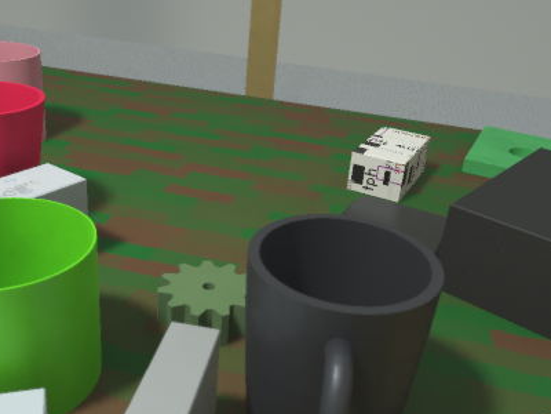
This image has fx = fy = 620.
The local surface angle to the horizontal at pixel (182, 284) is 0 degrees.
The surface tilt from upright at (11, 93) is 8 degrees.
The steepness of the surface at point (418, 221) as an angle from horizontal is 0 degrees.
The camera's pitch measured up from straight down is 65 degrees.
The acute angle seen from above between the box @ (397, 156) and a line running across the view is 64 degrees.
